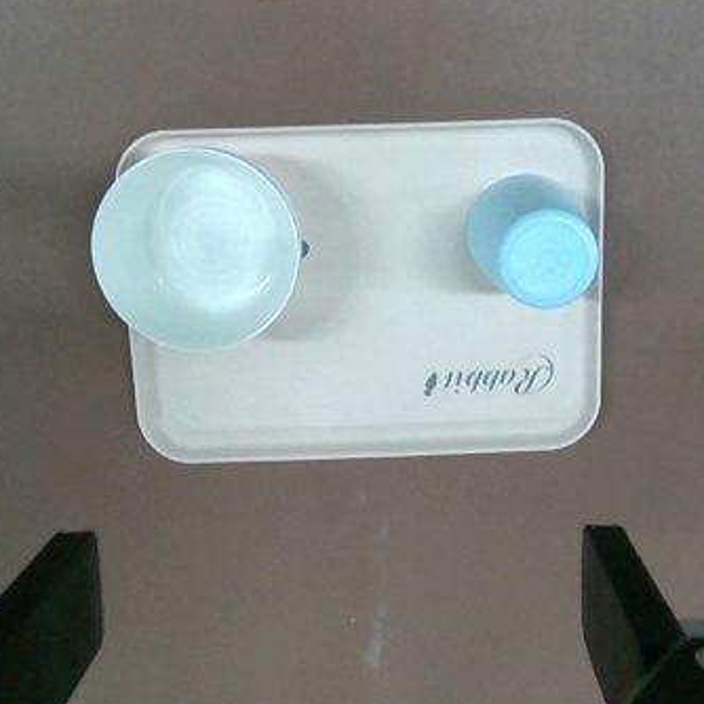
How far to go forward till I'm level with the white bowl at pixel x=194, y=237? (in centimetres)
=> ~34.6 cm
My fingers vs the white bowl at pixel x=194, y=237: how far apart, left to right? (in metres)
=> 0.115 m left
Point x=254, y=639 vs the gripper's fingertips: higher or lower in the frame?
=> Lower
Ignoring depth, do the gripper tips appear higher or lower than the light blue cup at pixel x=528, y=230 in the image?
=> Lower
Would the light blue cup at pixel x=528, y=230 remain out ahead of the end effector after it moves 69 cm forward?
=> No
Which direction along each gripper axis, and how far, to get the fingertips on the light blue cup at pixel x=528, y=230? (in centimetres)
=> 8.0 cm right, 4.0 cm up, 27.7 cm forward
